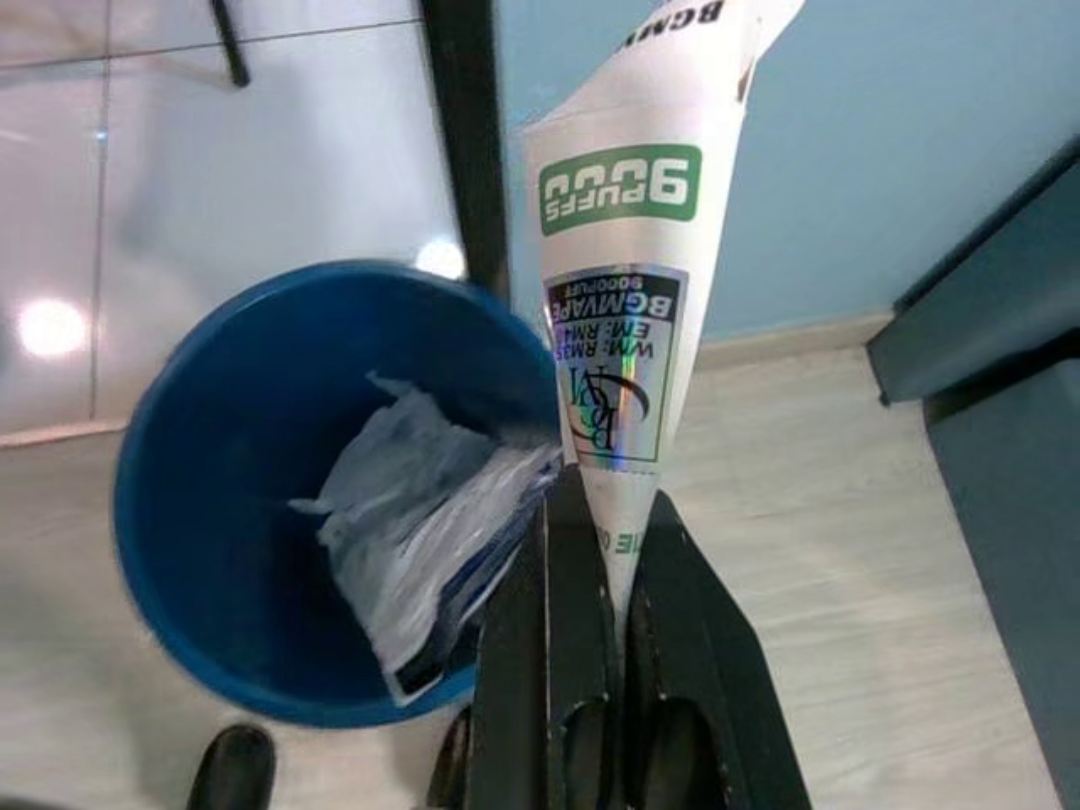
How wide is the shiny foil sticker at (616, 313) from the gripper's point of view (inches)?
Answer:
My estimate is 0.5 inches.
